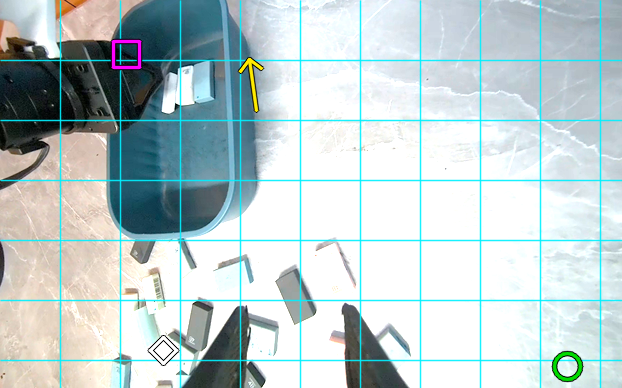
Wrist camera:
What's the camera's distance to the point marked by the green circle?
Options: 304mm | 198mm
198mm
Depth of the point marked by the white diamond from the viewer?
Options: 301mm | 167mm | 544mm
301mm
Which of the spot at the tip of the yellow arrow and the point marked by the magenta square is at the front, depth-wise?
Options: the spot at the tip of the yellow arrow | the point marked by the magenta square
the point marked by the magenta square
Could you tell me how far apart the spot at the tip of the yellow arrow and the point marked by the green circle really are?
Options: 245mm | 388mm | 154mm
388mm
